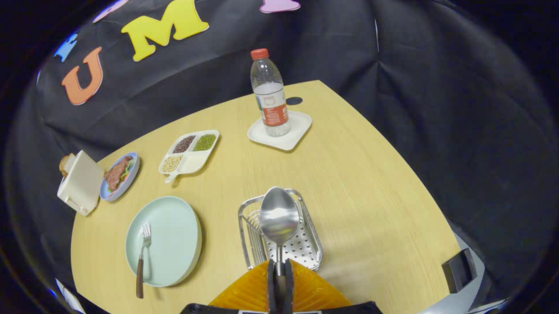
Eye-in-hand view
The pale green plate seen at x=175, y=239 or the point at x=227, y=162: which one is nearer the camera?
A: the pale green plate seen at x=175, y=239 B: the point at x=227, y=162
A

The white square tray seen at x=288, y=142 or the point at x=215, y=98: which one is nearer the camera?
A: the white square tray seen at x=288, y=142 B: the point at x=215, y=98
A

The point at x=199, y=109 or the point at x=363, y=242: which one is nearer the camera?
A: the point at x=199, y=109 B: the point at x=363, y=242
B

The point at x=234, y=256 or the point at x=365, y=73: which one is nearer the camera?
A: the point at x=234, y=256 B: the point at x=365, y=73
A

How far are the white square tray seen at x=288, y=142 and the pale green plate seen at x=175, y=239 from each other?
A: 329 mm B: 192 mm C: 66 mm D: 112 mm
A

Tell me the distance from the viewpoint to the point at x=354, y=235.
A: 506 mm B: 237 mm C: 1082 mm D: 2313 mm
B

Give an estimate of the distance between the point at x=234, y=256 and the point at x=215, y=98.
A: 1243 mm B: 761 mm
B

